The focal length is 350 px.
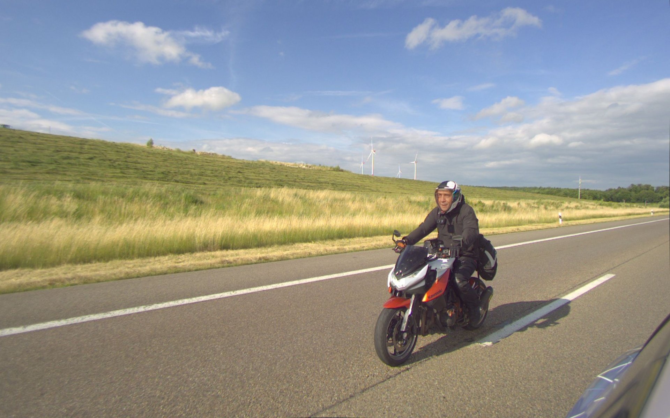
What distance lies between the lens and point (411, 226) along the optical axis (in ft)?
12.8

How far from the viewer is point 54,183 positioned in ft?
83.1

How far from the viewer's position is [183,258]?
1031cm

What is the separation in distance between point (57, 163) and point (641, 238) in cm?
4420

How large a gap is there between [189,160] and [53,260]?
2081 inches

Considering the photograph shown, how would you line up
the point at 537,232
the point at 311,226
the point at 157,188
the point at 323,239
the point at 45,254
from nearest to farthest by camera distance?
the point at 45,254
the point at 323,239
the point at 311,226
the point at 537,232
the point at 157,188

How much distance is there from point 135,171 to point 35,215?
2099 cm

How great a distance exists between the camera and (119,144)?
64606mm

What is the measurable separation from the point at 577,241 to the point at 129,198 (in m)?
25.3

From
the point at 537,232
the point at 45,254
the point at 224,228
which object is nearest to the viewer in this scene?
the point at 45,254

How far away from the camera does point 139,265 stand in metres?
9.14

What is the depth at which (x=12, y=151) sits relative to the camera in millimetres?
36476

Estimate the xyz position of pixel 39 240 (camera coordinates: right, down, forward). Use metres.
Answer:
(-8.17, 0.96, 9.71)

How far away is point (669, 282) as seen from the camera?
6646 mm

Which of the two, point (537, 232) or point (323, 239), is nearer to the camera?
point (323, 239)

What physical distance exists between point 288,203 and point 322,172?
153 ft

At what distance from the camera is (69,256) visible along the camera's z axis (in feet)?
31.2

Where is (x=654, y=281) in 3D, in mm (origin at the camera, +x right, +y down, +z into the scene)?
(6269, 1435, 6697)

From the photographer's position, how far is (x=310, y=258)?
10.0 m

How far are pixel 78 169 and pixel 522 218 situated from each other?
3989 cm

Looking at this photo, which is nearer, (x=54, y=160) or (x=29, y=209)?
(x=29, y=209)

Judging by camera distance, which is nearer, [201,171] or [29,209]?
[29,209]

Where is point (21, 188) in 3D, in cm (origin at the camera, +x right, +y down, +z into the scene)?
(-1820, -92, 2041)
